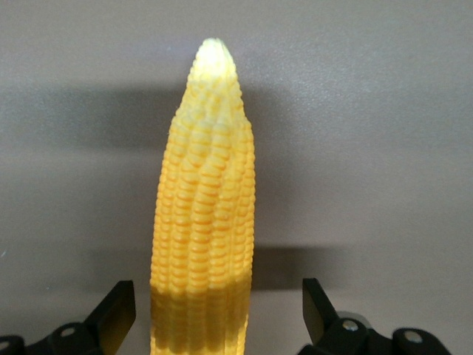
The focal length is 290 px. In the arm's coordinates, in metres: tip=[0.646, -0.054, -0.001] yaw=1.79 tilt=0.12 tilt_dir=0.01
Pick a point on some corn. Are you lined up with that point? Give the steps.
Corn: pixel (204, 218)
Where the gripper would land: (219, 282)
Gap right in the picture ≈ -0.001 m
Gap up in the picture ≈ 0.055 m
Picture right, in the arm's axes = (cos(yaw), sin(yaw)) = (cos(1.79), sin(1.79)) = (-0.217, 0.976)
Picture up, in the arm's axes = (-sin(yaw), cos(yaw)) = (-0.976, -0.217)
Move = gap right * picture right + gap up * picture up = -0.001 * (-0.217, 0.976) + 0.055 * (-0.976, -0.217) = (-0.053, -0.013) m
Goal = tip + move = (0.646, -0.054) + (-0.053, -0.013) = (0.593, -0.067) m
Distance to move = sqrt((-0.053)^2 + (-0.013)^2) = 0.055 m
Lined up (within 0.02 m)? 0.055 >= 0.02, so no
